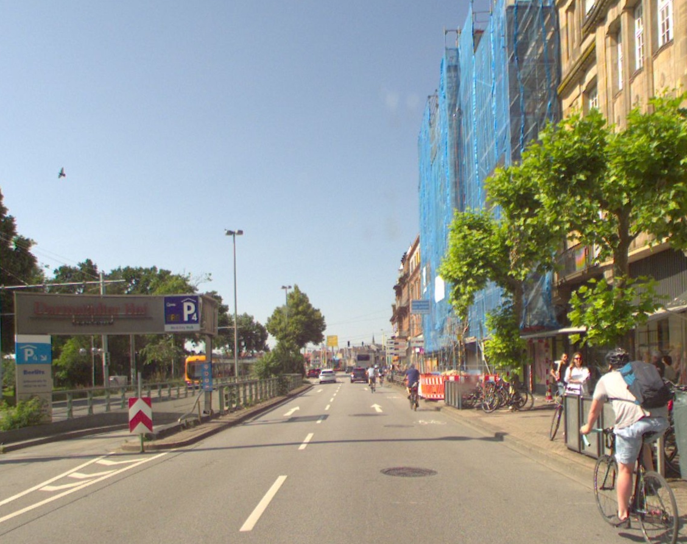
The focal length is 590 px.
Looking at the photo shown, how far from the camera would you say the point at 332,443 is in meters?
11.8

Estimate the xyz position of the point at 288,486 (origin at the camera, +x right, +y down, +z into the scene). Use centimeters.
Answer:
(-74, 282, 749)

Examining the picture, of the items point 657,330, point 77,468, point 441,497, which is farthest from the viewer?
point 657,330

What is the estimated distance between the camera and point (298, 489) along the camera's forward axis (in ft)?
23.9

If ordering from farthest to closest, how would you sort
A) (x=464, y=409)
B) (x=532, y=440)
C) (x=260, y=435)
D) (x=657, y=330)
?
(x=464, y=409), (x=657, y=330), (x=260, y=435), (x=532, y=440)

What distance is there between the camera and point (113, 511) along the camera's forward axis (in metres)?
6.56

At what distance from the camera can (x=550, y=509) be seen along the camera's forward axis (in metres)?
6.07

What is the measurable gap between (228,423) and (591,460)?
38.6 feet

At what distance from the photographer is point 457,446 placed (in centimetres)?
1117

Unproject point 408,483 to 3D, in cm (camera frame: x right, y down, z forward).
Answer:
(85, 278, 752)

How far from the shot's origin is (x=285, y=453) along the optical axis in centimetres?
1073

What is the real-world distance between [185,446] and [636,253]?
12.5m

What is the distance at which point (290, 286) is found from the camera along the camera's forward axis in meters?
78.4

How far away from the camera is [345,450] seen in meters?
10.7

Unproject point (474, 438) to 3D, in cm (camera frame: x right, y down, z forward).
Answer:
(287, 362, 1251)

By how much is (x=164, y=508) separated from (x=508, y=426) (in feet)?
30.7

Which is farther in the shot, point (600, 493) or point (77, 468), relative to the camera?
point (77, 468)

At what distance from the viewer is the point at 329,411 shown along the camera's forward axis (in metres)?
21.5

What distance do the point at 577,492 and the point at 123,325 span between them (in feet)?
48.5

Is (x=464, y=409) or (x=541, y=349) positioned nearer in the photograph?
(x=464, y=409)

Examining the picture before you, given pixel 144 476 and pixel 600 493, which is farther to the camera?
pixel 144 476

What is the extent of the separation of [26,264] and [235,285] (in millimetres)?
14697

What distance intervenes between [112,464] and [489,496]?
7.11 metres
